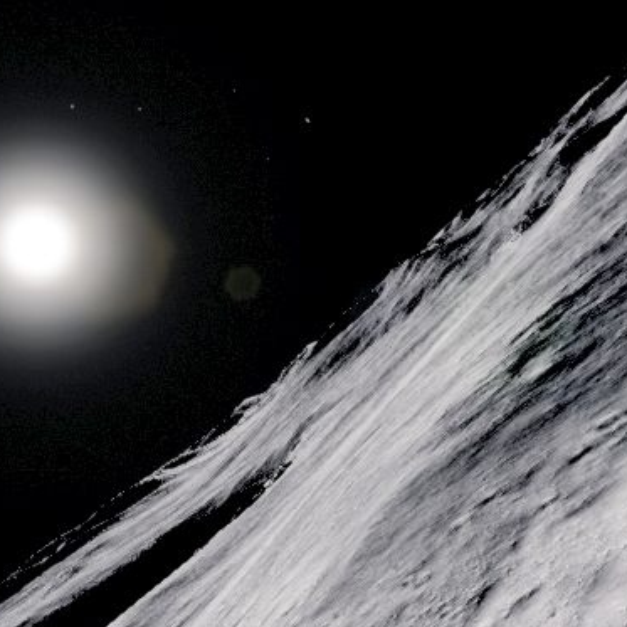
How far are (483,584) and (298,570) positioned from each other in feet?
39.5

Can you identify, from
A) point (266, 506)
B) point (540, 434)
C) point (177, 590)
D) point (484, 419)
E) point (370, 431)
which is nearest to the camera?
point (540, 434)

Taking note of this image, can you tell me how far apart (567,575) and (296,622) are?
8.61 m

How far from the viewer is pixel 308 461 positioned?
75.0 m

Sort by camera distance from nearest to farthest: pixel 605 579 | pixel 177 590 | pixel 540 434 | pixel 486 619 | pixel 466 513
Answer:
pixel 605 579
pixel 486 619
pixel 466 513
pixel 540 434
pixel 177 590

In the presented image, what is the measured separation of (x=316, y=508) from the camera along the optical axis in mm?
28339

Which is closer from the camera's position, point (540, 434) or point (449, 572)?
point (449, 572)

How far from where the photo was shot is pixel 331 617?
12.2 m

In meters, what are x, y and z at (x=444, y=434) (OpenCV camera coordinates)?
(4.67, 4.31, 19.54)

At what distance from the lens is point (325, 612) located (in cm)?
1274

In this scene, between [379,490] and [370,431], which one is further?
[370,431]

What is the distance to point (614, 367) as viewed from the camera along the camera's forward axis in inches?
583

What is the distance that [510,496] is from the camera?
11.6 meters

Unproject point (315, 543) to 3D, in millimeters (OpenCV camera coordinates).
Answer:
(49, 8833, 21017)

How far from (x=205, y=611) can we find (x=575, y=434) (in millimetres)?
35861

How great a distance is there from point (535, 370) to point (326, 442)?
60.5 meters

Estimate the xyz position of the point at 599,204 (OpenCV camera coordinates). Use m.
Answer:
(28.09, -10.79, 53.36)

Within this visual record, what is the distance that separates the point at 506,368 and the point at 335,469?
17.4m

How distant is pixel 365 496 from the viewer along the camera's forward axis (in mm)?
20654

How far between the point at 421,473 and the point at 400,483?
2.83ft

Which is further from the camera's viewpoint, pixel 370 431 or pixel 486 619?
pixel 370 431

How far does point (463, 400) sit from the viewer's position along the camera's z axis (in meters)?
22.1

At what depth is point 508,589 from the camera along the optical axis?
8276 millimetres
